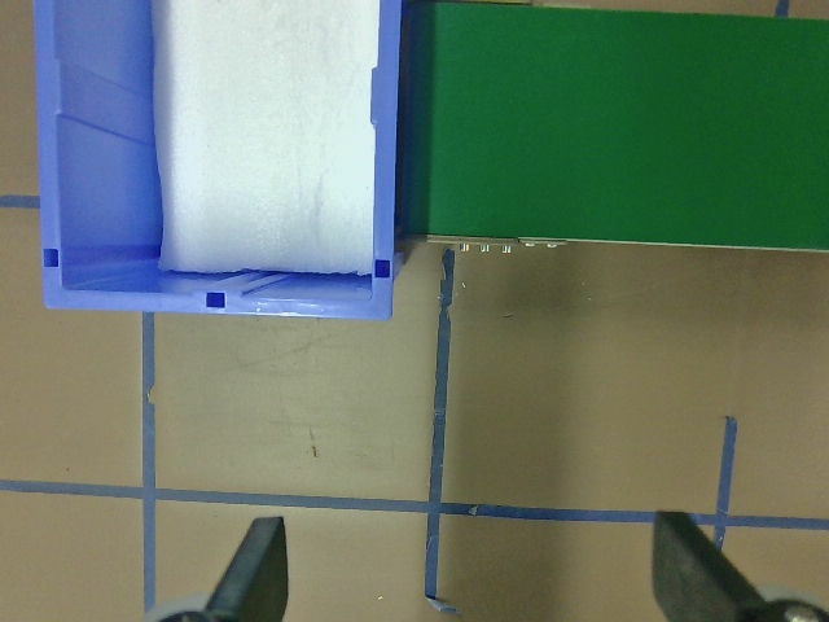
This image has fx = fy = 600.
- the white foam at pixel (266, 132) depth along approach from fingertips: 11 inches
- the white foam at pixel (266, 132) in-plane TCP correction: Left by 5 inches, up by 6 inches
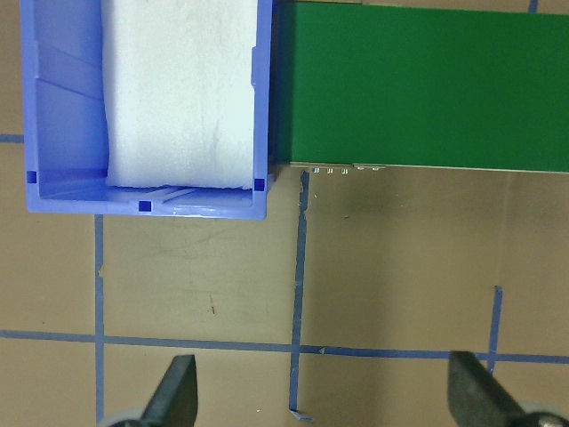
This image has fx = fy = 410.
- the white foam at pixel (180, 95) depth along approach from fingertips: 11 inches
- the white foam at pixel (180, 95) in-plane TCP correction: Left by 5 inches, up by 6 inches
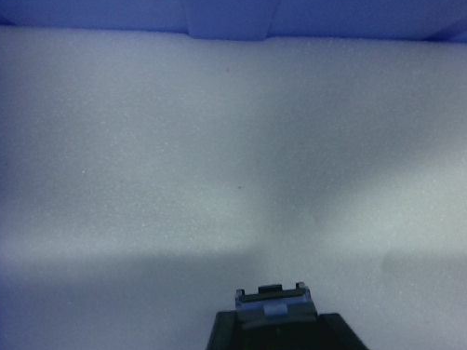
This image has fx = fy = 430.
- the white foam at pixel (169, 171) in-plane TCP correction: Left by 2 inches, up by 2 inches
